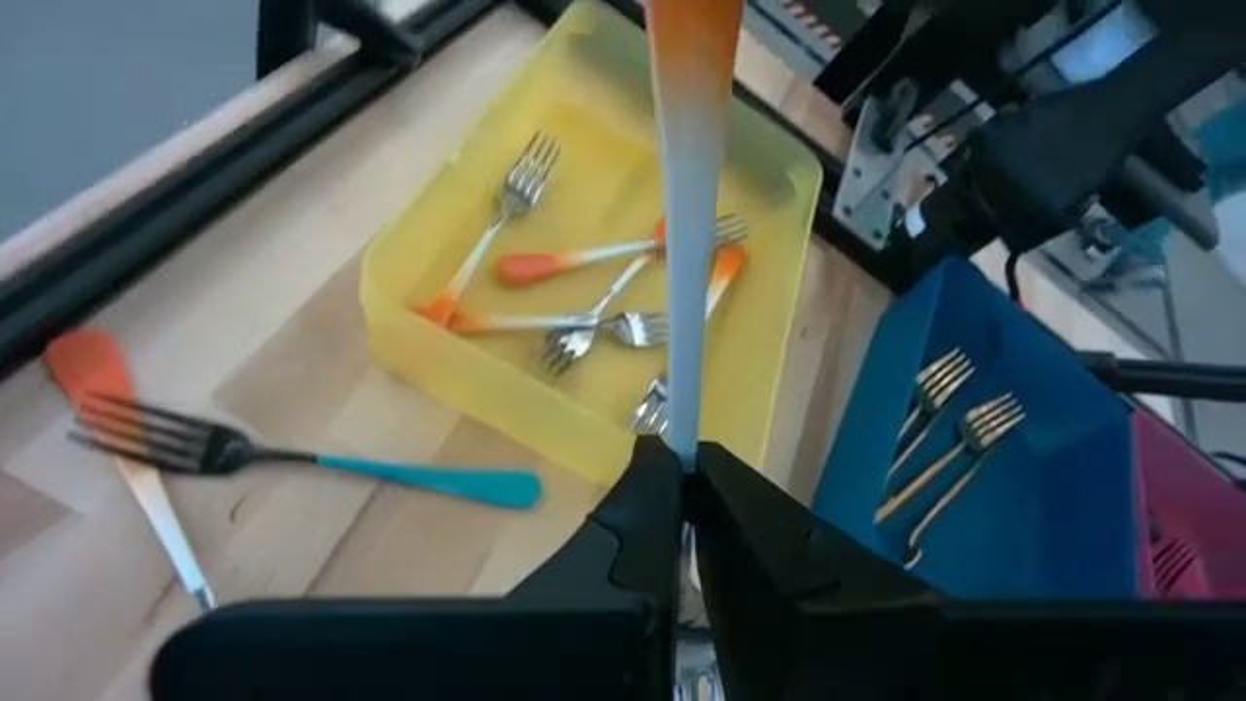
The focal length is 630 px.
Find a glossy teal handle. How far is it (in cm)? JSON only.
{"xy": [503, 487], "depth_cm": 28.6}
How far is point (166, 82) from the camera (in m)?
1.217
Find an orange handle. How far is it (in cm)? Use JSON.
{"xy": [526, 269], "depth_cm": 34.2}
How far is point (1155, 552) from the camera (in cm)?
50.1
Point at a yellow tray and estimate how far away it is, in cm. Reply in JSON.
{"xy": [577, 96], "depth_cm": 42.0}
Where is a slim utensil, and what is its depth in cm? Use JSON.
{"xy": [176, 441], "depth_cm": 23.8}
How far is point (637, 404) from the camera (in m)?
0.337
